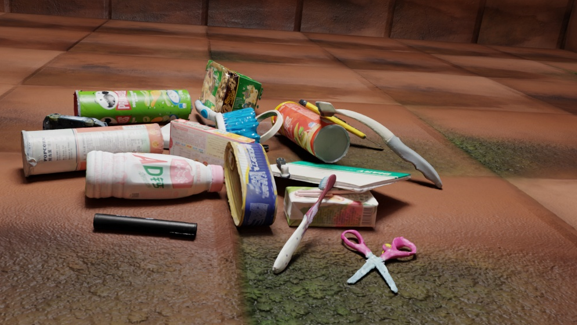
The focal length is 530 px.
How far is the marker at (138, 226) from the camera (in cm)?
67.9
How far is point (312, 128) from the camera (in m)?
0.970
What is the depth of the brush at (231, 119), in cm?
105.8
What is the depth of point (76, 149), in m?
0.820
